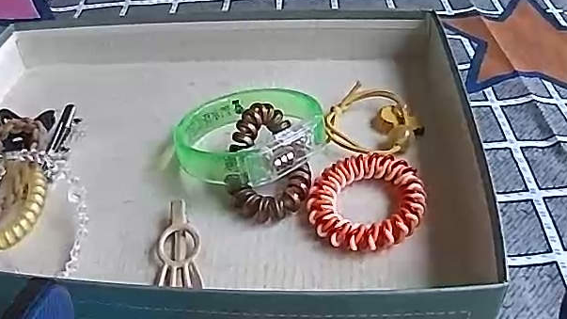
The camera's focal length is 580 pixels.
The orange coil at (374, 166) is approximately 5.2 cm in width.
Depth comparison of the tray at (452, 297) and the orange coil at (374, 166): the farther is the orange coil.
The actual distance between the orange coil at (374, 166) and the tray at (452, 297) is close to 9.6 cm.
